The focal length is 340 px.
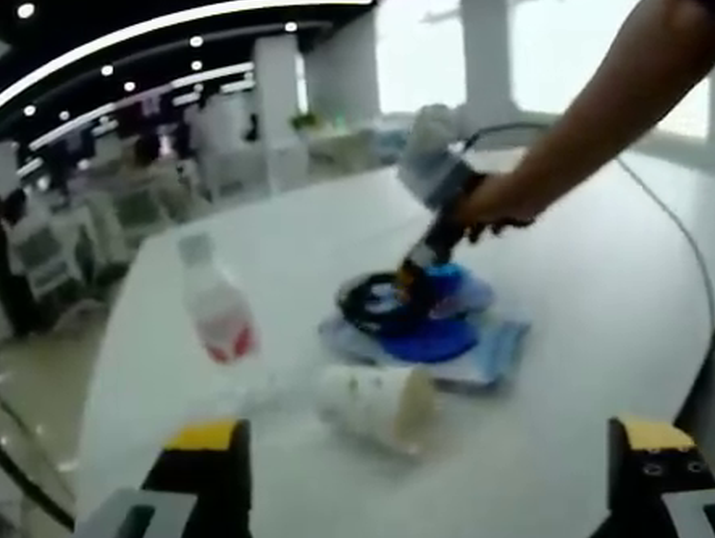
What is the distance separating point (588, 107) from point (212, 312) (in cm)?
35.4

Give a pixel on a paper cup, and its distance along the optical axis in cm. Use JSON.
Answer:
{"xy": [378, 404], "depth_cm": 22.7}

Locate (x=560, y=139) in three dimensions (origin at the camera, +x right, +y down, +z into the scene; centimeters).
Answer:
(17.1, -11.6, 24.5)

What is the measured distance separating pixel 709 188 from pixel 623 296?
1.177 meters

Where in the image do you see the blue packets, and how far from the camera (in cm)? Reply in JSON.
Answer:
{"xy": [436, 338], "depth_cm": 34.9}

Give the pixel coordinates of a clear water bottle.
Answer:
(217, 319)

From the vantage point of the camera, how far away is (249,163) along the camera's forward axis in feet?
7.486

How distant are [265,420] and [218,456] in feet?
0.769

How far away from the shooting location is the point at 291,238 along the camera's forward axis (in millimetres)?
740

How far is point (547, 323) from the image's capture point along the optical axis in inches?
13.77

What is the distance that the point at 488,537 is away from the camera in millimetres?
163

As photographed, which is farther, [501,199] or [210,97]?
[210,97]

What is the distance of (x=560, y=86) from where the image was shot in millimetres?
2151

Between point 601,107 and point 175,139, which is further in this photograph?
point 175,139

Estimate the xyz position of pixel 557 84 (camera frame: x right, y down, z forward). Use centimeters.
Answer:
(156.0, -156.2, 217.3)

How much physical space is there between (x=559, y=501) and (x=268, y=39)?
254.04 inches

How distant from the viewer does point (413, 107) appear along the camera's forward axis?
13.082ft

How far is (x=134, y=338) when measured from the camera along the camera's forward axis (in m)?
0.463

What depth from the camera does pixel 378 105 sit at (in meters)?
4.601

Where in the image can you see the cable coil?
(373, 299)

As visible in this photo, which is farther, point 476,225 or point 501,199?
point 476,225
